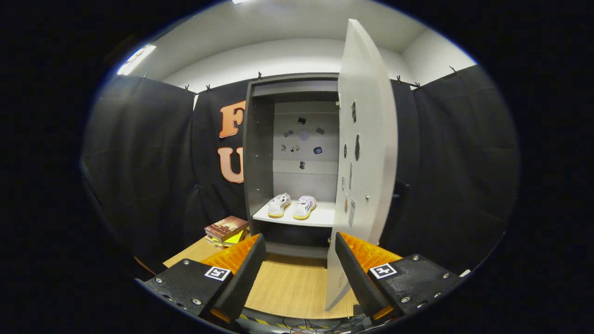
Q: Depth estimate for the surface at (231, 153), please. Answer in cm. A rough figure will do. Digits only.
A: 94
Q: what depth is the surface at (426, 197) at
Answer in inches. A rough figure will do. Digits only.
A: 33
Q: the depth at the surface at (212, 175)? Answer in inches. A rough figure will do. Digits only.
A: 38
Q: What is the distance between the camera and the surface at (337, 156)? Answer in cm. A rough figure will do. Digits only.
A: 75
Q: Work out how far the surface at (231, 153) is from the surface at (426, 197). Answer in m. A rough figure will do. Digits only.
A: 1.45
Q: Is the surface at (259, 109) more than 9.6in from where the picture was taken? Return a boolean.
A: True
